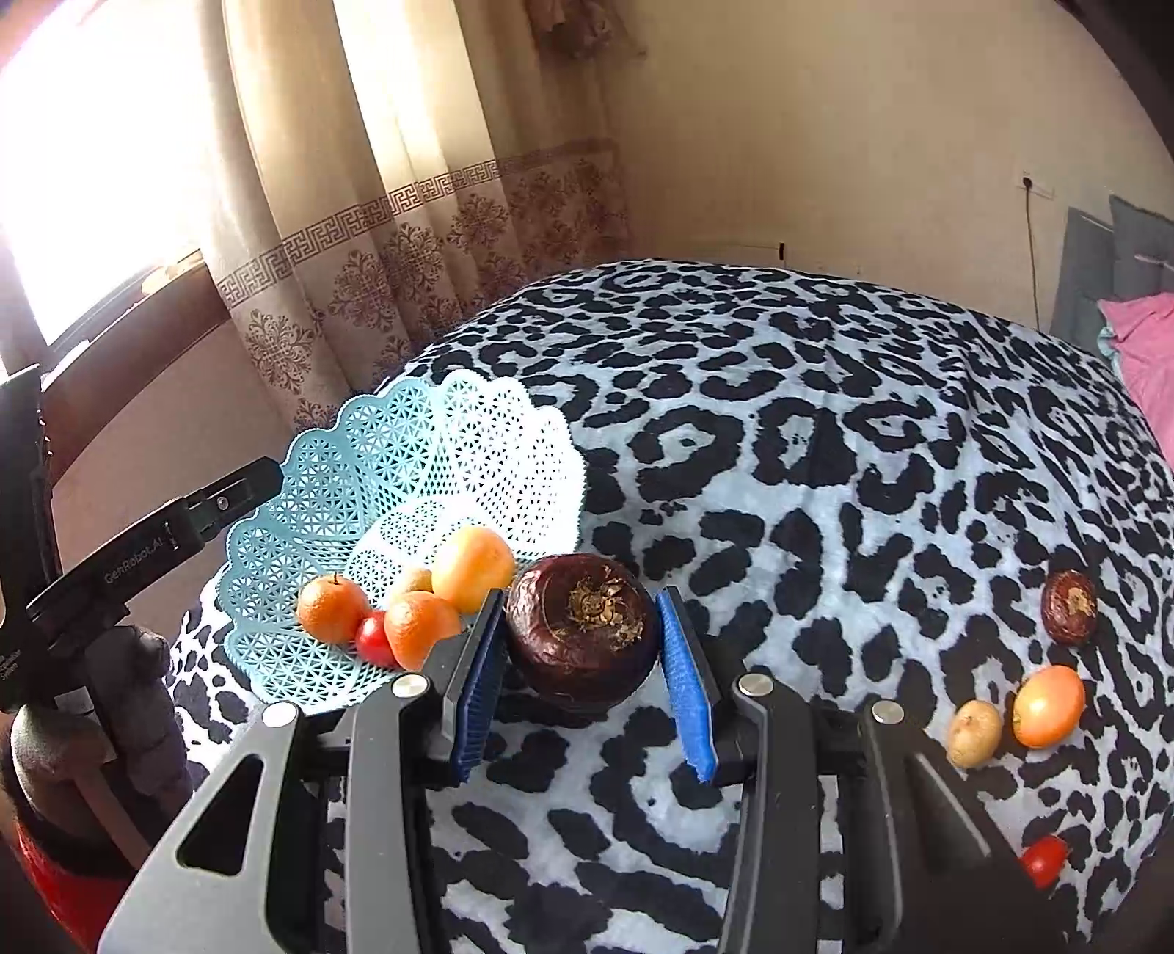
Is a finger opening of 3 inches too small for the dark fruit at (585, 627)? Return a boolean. false
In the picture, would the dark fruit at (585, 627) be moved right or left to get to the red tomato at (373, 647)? left
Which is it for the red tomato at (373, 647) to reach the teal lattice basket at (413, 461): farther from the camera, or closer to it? farther
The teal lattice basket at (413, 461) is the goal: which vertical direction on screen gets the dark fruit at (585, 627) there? up
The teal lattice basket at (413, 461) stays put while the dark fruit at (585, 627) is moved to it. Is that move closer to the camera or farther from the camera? farther
